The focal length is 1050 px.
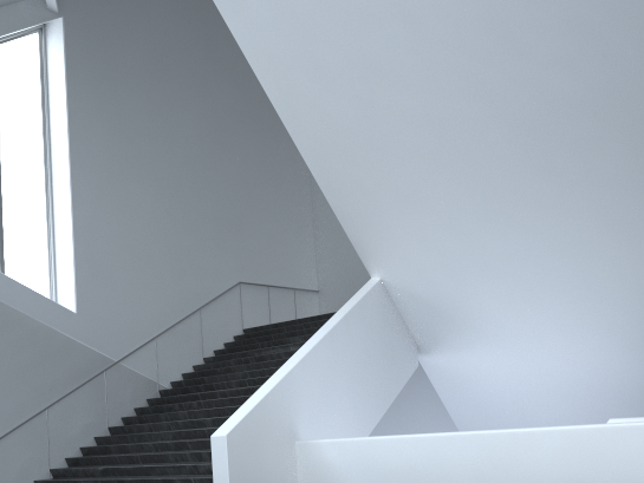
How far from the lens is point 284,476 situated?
13.9 meters

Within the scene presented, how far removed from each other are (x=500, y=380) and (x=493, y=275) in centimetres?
351

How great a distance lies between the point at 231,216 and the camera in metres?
24.6

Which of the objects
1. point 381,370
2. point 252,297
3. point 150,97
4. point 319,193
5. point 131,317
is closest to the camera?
point 381,370

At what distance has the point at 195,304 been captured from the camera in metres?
23.0

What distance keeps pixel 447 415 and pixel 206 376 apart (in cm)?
576

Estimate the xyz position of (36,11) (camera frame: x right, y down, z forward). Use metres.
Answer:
(-5.44, -4.38, 20.40)

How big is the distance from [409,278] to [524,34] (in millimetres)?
6828

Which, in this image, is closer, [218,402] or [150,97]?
[218,402]

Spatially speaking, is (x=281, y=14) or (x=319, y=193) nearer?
(x=281, y=14)

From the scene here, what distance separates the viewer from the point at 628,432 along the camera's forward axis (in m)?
10.4

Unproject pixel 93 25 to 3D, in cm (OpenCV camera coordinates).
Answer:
(-462, -438, 2169)

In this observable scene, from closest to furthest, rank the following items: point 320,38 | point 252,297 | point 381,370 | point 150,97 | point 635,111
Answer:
point 635,111 → point 320,38 → point 381,370 → point 150,97 → point 252,297

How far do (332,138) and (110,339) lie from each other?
7618mm

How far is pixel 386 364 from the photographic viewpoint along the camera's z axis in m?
17.9

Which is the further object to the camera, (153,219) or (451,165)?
(153,219)

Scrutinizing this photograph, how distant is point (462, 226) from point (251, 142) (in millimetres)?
11441

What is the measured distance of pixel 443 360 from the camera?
762 inches

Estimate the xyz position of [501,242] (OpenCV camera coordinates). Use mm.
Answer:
(2570, 18, 14921)

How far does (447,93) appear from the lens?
12.9 m

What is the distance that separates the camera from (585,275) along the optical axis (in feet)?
47.0

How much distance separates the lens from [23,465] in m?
18.4

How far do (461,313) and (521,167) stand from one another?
471 cm
